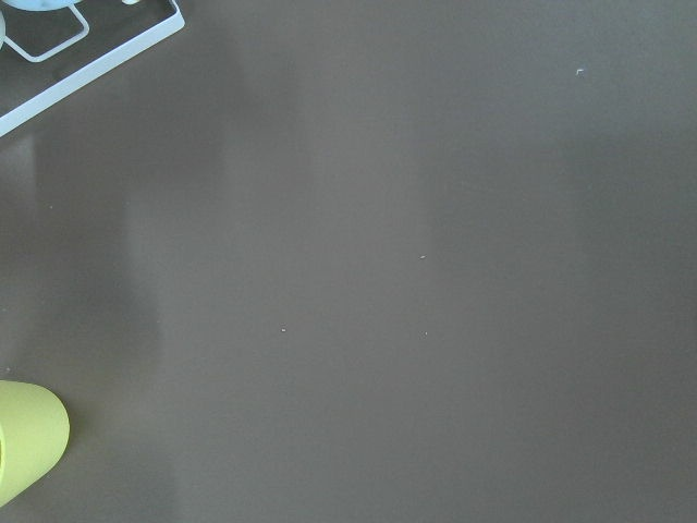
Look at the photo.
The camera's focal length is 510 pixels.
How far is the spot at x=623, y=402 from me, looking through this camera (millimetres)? I'd estimate 322 millimetres.
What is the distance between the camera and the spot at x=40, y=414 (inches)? 11.0 inches or so.
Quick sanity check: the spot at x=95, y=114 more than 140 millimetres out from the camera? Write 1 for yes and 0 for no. 1
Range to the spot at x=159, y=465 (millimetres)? About 302 millimetres from the camera.
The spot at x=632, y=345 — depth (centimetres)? 32.8 centimetres.
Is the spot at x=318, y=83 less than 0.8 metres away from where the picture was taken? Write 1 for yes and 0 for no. 1
